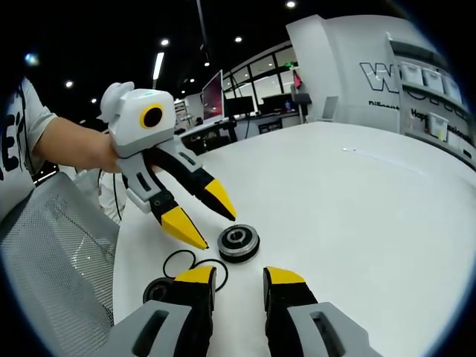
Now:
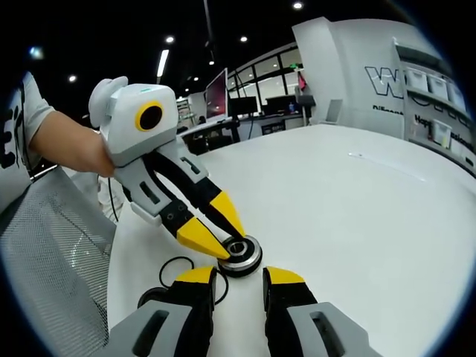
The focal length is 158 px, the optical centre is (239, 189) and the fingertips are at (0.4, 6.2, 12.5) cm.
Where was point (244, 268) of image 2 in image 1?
[243, 254]
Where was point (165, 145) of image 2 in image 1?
[164, 142]
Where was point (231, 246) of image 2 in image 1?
[231, 234]
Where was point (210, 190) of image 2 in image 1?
[204, 177]
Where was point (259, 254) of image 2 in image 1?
[257, 241]
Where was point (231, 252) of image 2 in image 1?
[231, 240]
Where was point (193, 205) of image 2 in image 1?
[190, 193]
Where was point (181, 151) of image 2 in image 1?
[179, 147]
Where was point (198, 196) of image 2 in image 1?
[194, 184]
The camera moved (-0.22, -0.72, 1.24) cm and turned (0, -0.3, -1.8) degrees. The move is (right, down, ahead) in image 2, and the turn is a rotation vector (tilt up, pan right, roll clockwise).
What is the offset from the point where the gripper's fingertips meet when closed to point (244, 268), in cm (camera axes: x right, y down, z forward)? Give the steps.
In image 1: (243, 254)
Lens distortion: too large to triangulate
Depth by eye ≈ 12.4 cm
Right of the camera ≈ 0.5 cm
Down from the camera ≈ 6.8 cm
From the fingertips = (right, down, depth) - fingertips = (0.5, 6.8, 12.4) - (0.4, 6.2, 12.5) = (0.1, 0.6, -0.1) cm
Is that point where the fingertips would close? yes
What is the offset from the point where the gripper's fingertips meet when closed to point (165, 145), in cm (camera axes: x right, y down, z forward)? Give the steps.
In image 1: (164, 142)
Lens distortion: too large to triangulate
Depth by eye ≈ 15.3 cm
Right of the camera ≈ -8.0 cm
Down from the camera ≈ -4.8 cm
From the fingertips = (right, down, depth) - fingertips = (-8.0, -4.8, 15.3) - (0.4, 6.2, 12.5) = (-8.4, -11.0, 2.8) cm
Is that point where the fingertips would close? no
